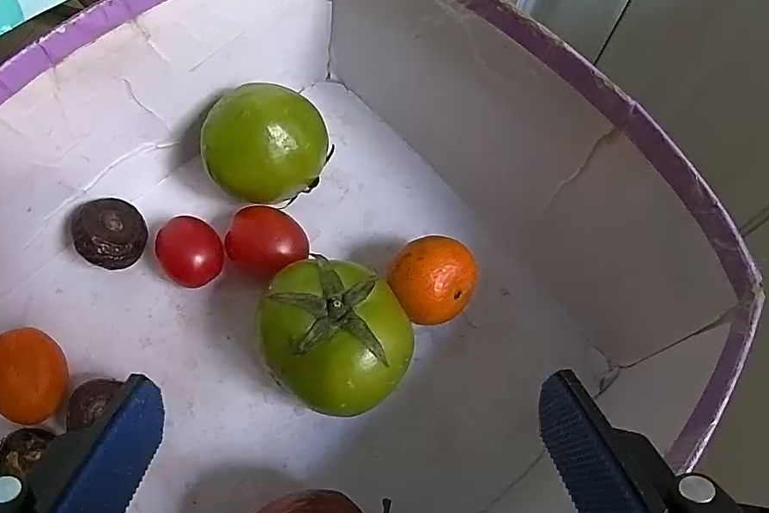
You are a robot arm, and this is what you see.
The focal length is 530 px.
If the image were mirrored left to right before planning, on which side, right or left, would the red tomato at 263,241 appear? right
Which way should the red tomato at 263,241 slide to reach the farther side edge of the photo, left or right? right
